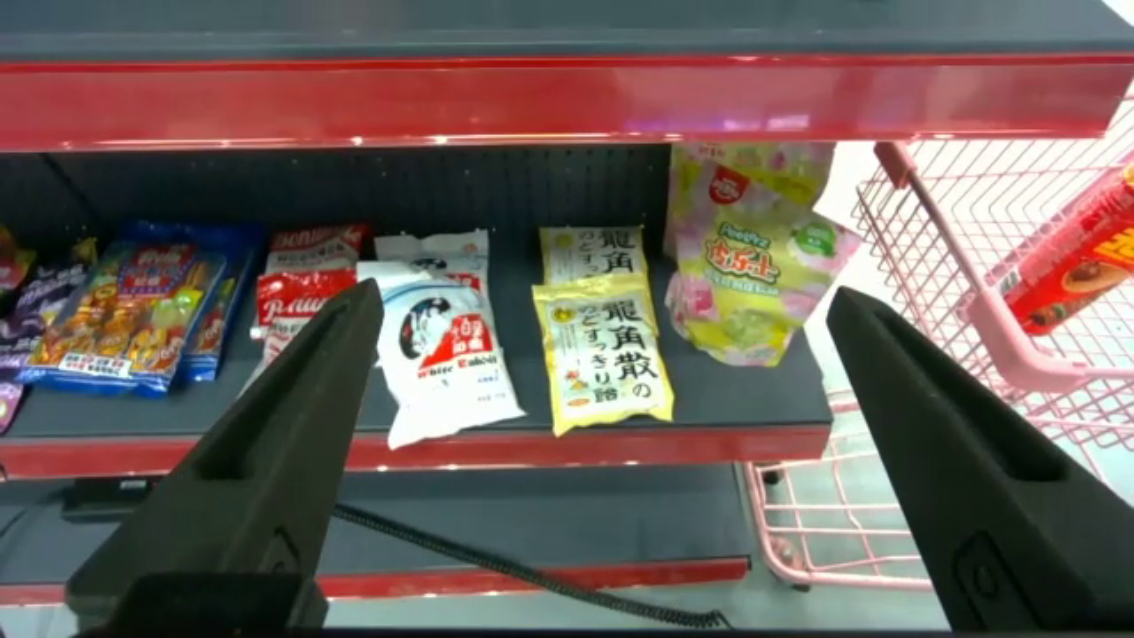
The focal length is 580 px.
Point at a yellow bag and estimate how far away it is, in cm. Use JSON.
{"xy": [603, 328], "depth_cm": 64.0}
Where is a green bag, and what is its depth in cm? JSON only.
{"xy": [753, 248], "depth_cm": 55.1}
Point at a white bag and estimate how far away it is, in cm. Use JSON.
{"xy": [440, 337], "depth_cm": 59.5}
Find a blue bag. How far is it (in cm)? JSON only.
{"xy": [132, 303], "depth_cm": 64.3}
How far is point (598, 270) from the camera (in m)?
0.697
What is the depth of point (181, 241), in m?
0.704
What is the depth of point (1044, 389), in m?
0.411
